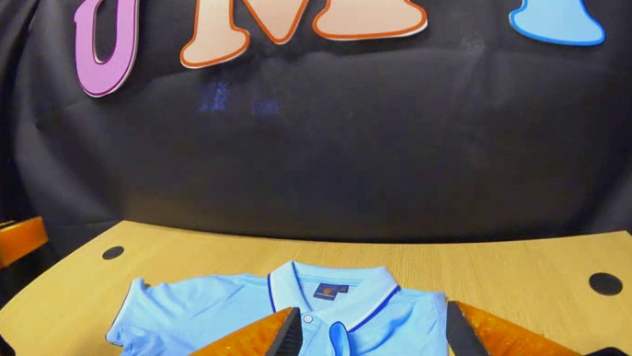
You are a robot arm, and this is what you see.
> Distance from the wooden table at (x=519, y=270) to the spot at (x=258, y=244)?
41.9 centimetres
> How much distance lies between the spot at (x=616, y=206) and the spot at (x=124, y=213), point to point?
106.3 centimetres
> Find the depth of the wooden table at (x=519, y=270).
31.0 centimetres
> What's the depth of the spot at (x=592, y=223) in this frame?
35.9 centimetres
